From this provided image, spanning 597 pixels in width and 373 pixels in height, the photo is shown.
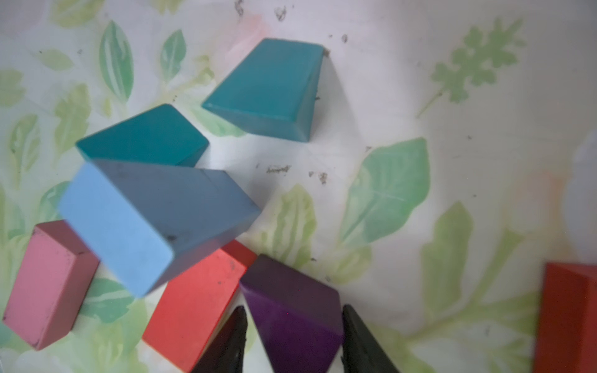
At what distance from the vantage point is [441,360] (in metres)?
0.095

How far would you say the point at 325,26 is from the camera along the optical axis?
93 mm

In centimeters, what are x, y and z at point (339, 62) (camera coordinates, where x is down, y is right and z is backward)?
(-5.5, 2.1, -9.3)

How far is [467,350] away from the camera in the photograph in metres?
0.093

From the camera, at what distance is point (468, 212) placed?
89 mm

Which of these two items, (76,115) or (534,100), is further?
(76,115)

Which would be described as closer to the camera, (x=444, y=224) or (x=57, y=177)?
(x=444, y=224)

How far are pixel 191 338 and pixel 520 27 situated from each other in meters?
0.188

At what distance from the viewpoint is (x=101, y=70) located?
4.41 inches

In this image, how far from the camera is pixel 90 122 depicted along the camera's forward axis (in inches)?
4.55

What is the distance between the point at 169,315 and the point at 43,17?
166mm

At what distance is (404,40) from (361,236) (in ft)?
0.265

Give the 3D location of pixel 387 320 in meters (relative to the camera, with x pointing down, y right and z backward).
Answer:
(0.055, 0.044, -0.098)

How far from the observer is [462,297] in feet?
0.302

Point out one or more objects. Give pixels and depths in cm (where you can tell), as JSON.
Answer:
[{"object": "red brick", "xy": [194, 300], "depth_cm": 9.9}, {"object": "purple triangle", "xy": [290, 290]}]

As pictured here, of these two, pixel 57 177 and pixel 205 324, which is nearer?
pixel 205 324

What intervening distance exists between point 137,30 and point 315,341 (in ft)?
0.519

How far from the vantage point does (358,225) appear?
3.81 inches
